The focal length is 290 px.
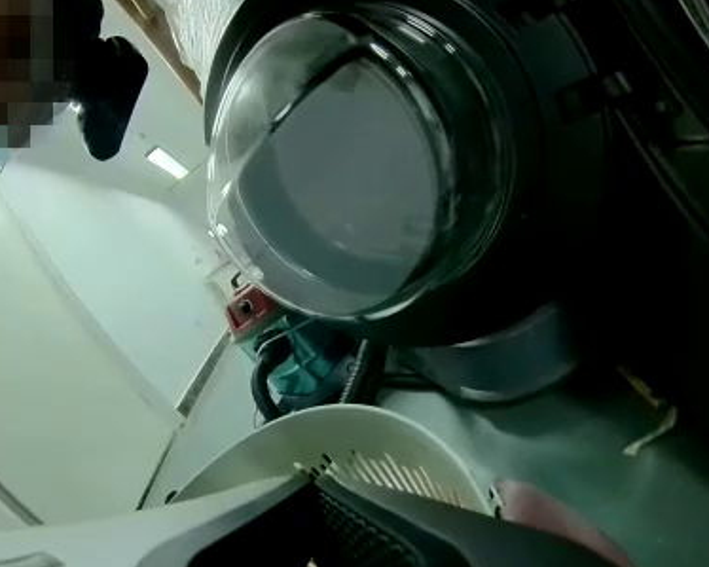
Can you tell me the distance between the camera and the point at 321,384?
0.76 metres

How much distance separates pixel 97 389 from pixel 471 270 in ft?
5.25

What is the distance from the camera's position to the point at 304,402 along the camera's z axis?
75.2 cm

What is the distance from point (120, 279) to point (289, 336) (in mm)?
1903

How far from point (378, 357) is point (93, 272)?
2.06m

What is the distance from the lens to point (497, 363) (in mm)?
419

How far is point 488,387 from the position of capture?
17.17 inches

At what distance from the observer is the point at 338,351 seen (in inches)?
30.52

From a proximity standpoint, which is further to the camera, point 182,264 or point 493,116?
point 182,264

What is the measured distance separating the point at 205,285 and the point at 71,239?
6.128ft

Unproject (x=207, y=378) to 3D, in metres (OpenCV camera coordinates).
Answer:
(-1.188, 0.740, 2.033)

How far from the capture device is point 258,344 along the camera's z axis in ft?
2.26

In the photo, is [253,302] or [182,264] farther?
[182,264]

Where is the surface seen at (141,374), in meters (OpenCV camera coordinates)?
(-1.251, 0.493, 1.347)

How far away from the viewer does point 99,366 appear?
1.09 m

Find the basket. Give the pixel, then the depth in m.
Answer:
(344, 440), 0.257 m

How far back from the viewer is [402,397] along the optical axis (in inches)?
26.14

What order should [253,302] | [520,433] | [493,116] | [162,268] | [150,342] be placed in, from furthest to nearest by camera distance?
1. [162,268]
2. [150,342]
3. [253,302]
4. [520,433]
5. [493,116]
